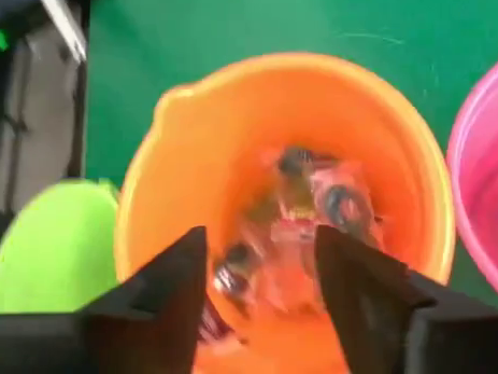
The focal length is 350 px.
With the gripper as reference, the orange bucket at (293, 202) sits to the right.
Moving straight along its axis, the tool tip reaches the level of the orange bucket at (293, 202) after 111 mm.
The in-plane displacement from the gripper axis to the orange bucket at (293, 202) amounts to 27 mm right and 36 mm down.
